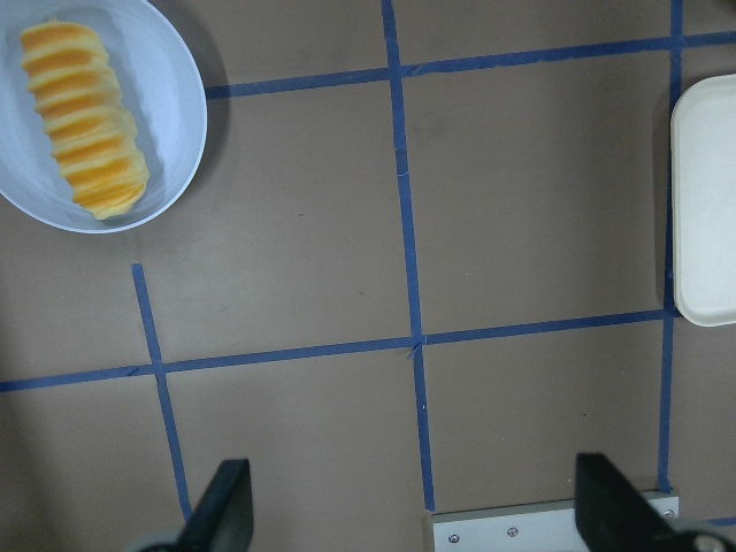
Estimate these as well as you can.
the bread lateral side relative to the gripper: Left.
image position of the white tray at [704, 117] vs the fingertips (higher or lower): Higher.
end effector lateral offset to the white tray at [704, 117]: 0.27 meters to the right.
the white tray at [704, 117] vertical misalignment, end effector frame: 0.16 meters up.
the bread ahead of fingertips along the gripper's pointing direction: 0.27 meters.
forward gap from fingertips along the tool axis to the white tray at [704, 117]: 0.32 meters.
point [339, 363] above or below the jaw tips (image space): Above.
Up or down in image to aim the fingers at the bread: Up.
